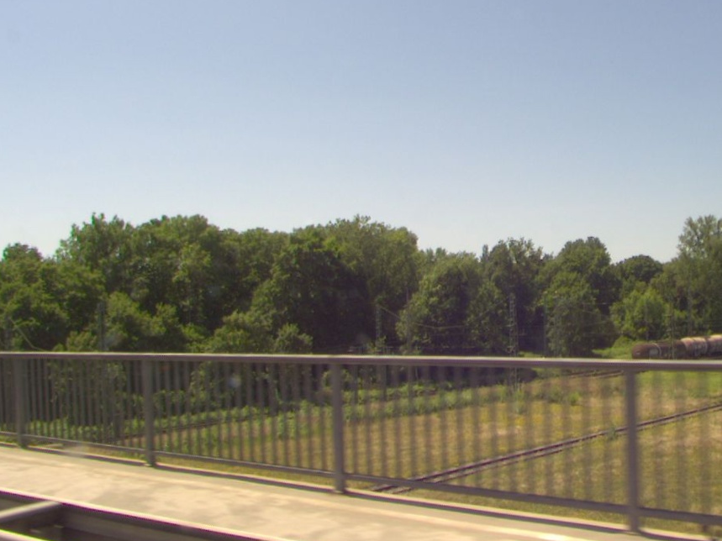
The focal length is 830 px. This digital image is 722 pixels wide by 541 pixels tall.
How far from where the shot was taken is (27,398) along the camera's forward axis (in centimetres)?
924

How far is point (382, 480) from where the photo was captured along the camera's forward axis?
48.6 metres

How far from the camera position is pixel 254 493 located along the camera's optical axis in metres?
46.2

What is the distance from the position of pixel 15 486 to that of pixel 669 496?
38.4 metres

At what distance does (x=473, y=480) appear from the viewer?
4650cm

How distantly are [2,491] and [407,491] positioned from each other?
39.5 metres

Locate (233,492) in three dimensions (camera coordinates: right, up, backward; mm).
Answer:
(-6961, -11914, -46902)

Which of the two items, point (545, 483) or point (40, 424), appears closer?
point (40, 424)

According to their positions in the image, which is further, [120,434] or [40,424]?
[40,424]

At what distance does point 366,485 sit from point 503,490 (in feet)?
29.4

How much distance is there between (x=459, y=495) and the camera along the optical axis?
4242 centimetres

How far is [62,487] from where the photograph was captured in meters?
6.97

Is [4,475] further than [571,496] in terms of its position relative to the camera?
No

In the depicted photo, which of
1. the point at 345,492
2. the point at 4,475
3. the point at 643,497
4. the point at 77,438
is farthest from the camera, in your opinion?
the point at 345,492

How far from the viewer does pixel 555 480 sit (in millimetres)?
44270

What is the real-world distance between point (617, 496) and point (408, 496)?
36.6 ft

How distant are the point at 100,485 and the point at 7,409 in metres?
3.07

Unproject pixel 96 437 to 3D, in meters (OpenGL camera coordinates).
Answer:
(-2.46, -1.53, -8.20)

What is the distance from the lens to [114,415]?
8.13m

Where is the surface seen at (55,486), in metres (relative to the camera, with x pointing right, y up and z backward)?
(-2.46, -1.72, -7.15)

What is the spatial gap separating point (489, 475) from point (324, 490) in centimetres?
969

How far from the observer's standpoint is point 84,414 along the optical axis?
334 inches

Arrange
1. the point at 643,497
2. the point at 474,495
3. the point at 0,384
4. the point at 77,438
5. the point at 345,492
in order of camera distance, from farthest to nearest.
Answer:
the point at 345,492 > the point at 474,495 > the point at 643,497 > the point at 0,384 > the point at 77,438
